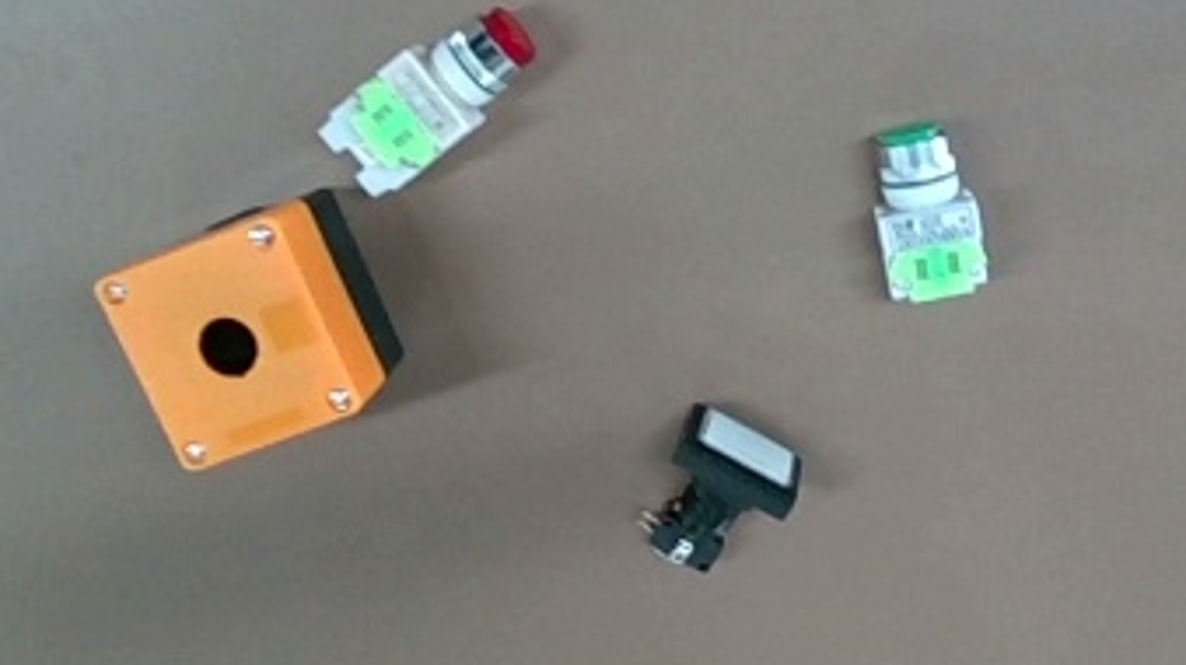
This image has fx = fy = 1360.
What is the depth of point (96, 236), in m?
0.535
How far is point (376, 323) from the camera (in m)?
0.525
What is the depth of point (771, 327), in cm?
54.3
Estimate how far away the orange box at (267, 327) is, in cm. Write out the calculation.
Real size: about 8.9 cm
Endpoints: (142, 383), (373, 281)
Size in pixels = sqrt((373 - 142)^2 + (383 - 281)^2) = 253 px
Distance = focal length * real size / size in pixels = 1360 * 8.9 / 253 = 47.8 cm
